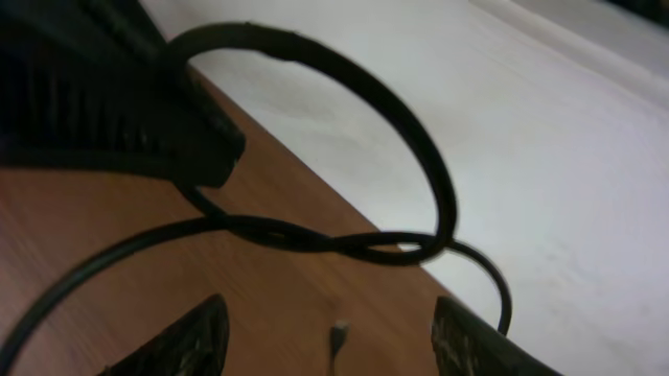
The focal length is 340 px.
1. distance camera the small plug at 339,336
From the lens, the small plug at 339,336 is about 461 mm away.
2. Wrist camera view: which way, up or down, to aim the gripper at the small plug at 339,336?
To point straight at the small plug at 339,336, the robot's hand shifts in its camera picture down.
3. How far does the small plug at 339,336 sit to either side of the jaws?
The left/right displacement of the small plug at 339,336 relative to the tool tip is 9 mm right.
